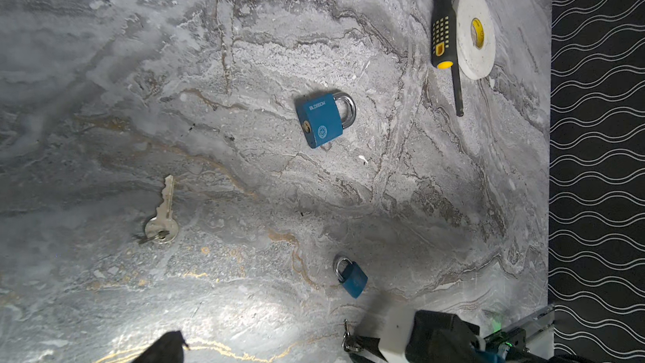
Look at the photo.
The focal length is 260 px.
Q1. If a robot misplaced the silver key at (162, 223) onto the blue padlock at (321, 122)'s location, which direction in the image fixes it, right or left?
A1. left

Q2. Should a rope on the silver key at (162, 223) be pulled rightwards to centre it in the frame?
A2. yes

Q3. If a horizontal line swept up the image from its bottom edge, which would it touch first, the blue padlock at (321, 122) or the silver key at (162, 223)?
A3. the silver key

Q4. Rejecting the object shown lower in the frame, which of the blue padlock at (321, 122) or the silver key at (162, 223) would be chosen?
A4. the blue padlock

